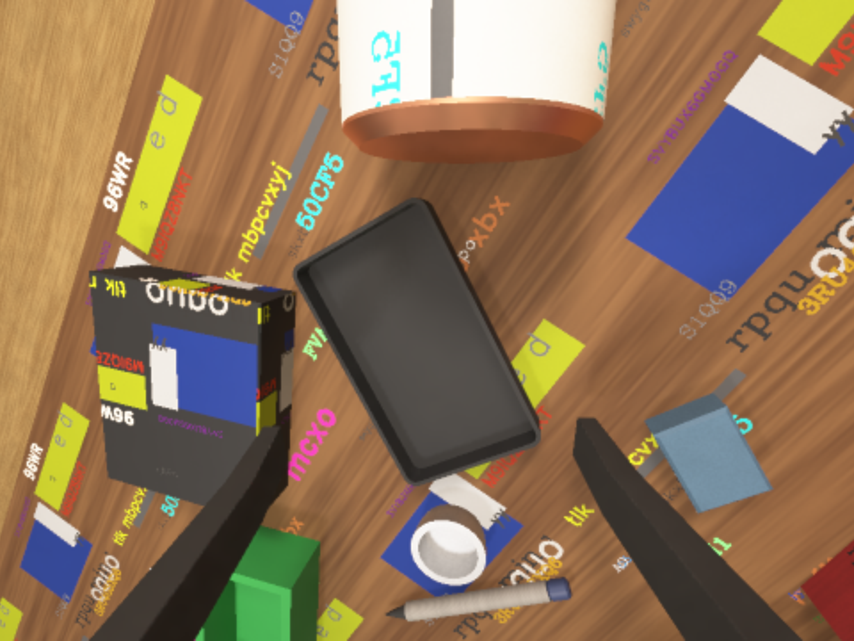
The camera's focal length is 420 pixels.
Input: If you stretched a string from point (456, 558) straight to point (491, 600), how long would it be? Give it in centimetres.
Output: 2.2 centimetres
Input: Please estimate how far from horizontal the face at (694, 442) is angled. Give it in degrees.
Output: 0°
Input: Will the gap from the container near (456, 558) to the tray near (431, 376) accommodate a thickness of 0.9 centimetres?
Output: Yes
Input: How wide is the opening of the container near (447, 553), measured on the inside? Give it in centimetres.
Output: 2.5 centimetres
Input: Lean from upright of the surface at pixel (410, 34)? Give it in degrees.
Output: 75°
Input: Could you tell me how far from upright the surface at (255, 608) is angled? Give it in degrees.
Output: 90°
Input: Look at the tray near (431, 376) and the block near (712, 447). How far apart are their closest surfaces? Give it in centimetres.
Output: 3.6 centimetres
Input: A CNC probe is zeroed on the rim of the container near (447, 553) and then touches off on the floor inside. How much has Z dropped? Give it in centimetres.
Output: 0.9 centimetres
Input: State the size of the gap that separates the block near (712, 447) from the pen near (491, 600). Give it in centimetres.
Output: 5.9 centimetres
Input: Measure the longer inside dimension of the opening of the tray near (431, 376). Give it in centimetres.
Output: 9.5 centimetres
